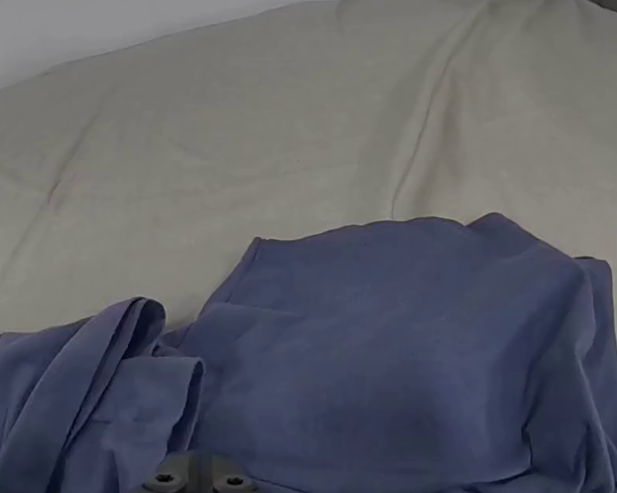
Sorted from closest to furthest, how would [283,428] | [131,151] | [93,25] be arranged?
[283,428], [131,151], [93,25]

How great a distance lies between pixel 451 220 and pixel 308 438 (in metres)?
0.16

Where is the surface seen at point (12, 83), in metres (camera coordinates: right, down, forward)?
(-0.822, -0.488, 1.020)

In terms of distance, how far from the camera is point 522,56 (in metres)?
0.47

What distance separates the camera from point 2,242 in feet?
1.08

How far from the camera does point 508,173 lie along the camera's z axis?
0.31 meters

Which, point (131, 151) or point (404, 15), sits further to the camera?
point (404, 15)

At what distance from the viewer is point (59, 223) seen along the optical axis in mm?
340

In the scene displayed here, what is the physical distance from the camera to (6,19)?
90.8cm

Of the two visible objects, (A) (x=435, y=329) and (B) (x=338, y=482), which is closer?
(B) (x=338, y=482)

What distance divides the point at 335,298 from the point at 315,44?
0.51 meters

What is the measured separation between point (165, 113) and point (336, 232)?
1.072ft

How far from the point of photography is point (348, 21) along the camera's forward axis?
72.0 centimetres

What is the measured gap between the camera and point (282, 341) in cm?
19.8

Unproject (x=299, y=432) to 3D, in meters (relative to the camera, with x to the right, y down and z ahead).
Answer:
(-0.001, 0.067, 0.152)

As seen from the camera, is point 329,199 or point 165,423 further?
point 329,199

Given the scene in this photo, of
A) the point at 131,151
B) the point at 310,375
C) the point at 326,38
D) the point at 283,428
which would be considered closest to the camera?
the point at 283,428

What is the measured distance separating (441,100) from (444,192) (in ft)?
0.47

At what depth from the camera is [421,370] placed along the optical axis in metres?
0.16

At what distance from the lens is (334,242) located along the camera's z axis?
260mm

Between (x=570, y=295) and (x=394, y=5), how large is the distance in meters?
0.78

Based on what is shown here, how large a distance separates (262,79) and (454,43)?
0.827 ft

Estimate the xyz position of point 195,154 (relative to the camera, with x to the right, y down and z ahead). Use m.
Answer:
(-0.102, -0.086, 0.395)
